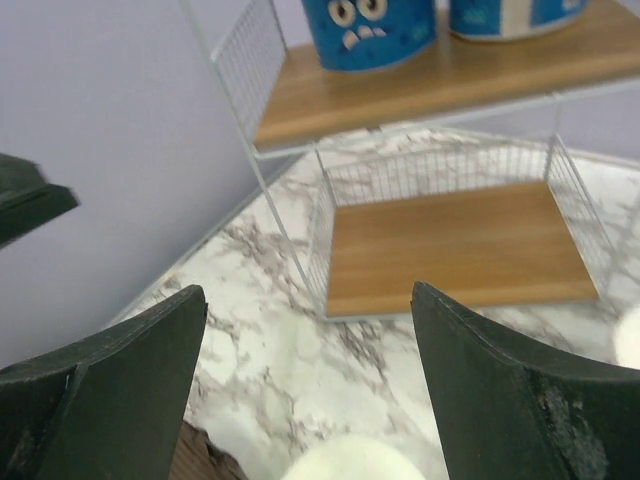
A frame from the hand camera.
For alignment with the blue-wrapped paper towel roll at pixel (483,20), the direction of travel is right.
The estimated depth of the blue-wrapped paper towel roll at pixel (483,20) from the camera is 30 centimetres.
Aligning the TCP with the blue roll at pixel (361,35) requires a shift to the right.
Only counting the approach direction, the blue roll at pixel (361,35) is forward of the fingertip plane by 25 centimetres.
